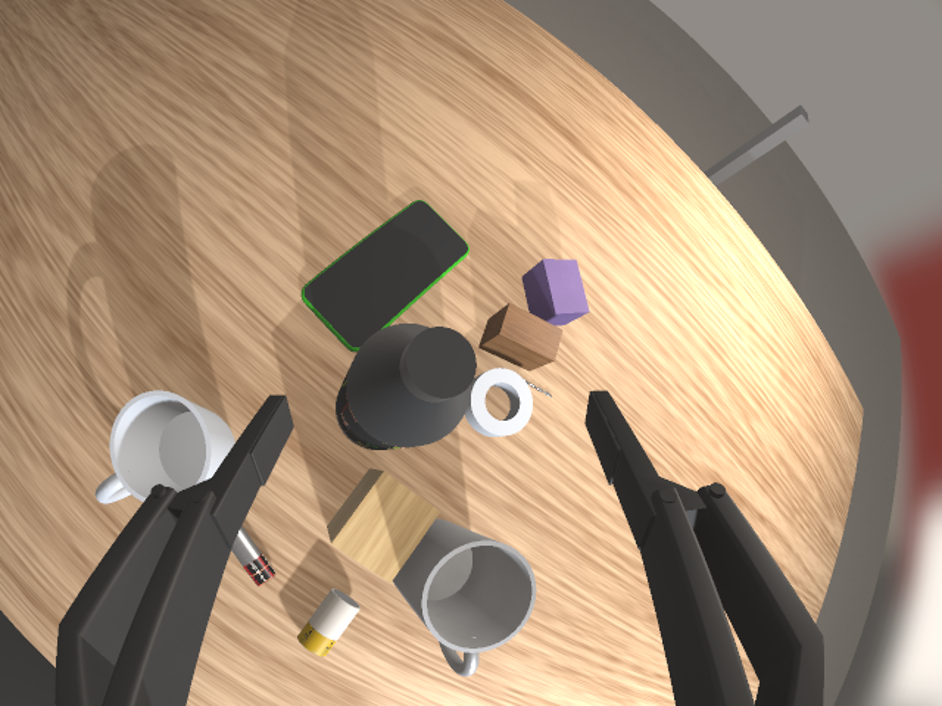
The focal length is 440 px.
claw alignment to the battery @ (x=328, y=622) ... Left by 89 millimeters; down by 204 millimeters.
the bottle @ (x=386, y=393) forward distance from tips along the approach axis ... 43 millimeters.
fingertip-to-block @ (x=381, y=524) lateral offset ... Left by 42 millimeters.
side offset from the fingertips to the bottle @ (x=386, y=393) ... Left by 25 millimeters.
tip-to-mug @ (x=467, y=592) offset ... Right by 11 millimeters; down by 222 millimeters; forward by 66 millimeters.
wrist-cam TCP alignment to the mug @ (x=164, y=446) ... Left by 215 millimeters; down by 96 millimeters.
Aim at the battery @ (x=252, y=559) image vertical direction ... Down.
